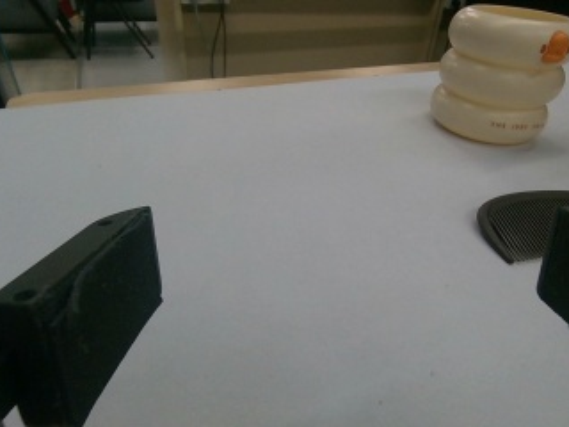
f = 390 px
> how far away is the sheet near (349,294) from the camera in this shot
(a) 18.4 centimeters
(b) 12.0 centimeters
a
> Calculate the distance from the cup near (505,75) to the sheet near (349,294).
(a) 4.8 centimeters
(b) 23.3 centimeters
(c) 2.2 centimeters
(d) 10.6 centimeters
b
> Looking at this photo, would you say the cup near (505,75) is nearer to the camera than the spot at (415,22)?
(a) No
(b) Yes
b
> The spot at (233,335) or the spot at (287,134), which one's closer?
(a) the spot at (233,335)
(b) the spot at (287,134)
a
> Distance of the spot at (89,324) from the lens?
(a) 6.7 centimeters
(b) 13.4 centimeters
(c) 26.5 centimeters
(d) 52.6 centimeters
a
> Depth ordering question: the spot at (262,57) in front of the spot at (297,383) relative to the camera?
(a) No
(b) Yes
a
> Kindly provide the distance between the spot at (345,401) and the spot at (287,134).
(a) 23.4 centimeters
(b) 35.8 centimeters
a
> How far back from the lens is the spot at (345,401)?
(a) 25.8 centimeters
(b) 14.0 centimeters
b
